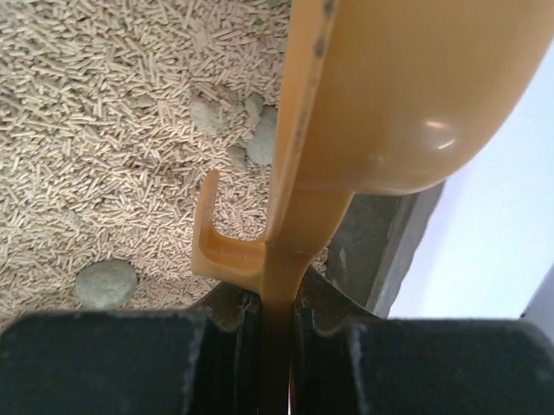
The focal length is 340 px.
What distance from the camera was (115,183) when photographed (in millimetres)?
160

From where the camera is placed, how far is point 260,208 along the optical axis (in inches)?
7.65

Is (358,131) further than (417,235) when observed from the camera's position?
No

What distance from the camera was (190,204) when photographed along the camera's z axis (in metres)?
0.18

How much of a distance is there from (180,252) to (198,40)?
11.2 centimetres

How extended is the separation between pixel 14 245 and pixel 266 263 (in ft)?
0.47

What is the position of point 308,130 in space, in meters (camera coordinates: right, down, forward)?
(0.006, -0.015, 0.068)

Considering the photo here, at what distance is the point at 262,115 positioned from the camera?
16.2 centimetres

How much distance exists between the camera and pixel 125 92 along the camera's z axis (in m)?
0.14

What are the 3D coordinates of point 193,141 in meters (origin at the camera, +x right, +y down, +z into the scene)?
(-0.041, -0.032, 0.162)

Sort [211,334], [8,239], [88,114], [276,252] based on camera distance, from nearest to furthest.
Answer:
[211,334], [276,252], [88,114], [8,239]

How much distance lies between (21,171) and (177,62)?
81mm

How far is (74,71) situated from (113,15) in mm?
26

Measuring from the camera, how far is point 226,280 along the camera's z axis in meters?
0.10

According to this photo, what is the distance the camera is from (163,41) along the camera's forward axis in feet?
0.44

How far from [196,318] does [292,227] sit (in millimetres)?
50

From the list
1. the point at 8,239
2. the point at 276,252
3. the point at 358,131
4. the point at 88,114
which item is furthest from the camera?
the point at 8,239

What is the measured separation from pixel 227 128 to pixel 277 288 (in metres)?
0.10

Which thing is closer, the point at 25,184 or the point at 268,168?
the point at 25,184

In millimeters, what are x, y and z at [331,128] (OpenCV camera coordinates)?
(10, -16, 67)

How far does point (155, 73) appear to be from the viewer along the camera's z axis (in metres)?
0.14

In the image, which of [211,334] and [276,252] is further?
[276,252]

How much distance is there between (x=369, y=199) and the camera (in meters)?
0.18
